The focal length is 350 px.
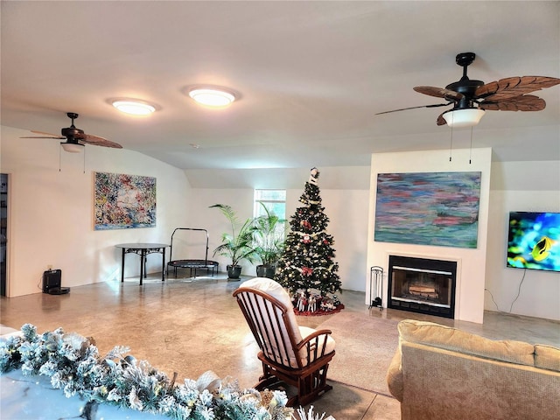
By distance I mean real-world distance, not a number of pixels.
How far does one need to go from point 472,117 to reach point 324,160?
13.6ft

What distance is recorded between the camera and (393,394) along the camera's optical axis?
83.4 inches

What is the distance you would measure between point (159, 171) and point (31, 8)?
6075mm

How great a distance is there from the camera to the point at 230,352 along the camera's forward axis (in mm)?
3758

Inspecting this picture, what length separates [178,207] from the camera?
851cm

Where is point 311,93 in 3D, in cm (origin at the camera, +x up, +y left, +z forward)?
(109, -29, 324)

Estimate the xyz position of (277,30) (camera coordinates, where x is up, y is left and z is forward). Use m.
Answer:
(1.09, 0.01, 2.10)

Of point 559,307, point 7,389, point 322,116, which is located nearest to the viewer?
point 7,389

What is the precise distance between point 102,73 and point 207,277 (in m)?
5.38

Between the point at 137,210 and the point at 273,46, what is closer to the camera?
the point at 273,46

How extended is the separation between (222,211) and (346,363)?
530 centimetres

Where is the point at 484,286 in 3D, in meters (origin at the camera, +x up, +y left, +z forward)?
(-1.15, -3.08, 5.21)

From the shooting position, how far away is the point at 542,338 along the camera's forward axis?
4453 millimetres

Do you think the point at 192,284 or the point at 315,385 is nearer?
the point at 315,385

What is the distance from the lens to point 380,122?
4.19m

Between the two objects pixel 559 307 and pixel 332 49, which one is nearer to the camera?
pixel 332 49

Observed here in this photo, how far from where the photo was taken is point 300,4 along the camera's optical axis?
5.99ft

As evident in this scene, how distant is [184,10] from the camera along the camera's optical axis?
75.2 inches

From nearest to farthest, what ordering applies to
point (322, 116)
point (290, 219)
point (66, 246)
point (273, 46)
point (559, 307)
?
point (273, 46), point (322, 116), point (559, 307), point (66, 246), point (290, 219)

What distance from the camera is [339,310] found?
546cm

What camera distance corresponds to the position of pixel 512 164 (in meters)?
5.25

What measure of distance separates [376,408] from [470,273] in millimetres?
3133

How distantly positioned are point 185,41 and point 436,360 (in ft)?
8.09
